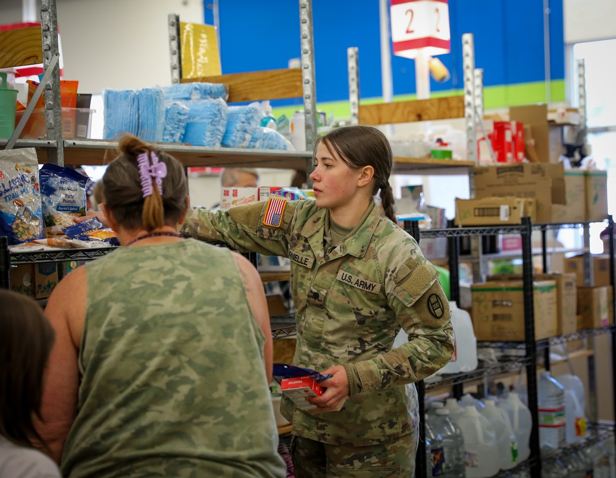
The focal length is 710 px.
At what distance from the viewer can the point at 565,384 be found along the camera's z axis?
479cm

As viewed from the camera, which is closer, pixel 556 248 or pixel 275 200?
pixel 275 200

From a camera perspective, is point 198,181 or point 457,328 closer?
point 457,328

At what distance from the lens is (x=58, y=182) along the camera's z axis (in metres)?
2.15

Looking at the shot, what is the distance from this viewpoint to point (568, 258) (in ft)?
16.7

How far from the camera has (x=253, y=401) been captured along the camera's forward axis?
55.0 inches

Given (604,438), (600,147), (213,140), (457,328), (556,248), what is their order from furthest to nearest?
(600,147) > (556,248) > (604,438) > (457,328) > (213,140)

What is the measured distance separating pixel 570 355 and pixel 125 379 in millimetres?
4425

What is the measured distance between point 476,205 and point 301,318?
195cm

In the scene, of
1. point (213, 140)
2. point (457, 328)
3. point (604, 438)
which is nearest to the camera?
point (213, 140)

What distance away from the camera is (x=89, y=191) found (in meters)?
5.01

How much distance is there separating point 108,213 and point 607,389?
520 cm

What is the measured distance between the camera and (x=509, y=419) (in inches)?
154

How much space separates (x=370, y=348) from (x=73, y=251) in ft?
2.86

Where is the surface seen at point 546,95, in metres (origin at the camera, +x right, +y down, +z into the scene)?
(2.62, -1.57, 7.79)

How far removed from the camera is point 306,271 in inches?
84.1

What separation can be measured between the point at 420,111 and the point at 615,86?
449cm

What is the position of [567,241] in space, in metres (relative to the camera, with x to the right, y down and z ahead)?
(2.88, 0.03, 7.86)

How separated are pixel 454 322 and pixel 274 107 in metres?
5.73

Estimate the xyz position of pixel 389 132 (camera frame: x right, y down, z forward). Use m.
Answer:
(0.87, -1.14, 7.57)

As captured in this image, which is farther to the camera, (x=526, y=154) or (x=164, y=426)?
(x=526, y=154)

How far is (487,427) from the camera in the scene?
12.0ft

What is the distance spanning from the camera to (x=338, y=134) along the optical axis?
2109 millimetres
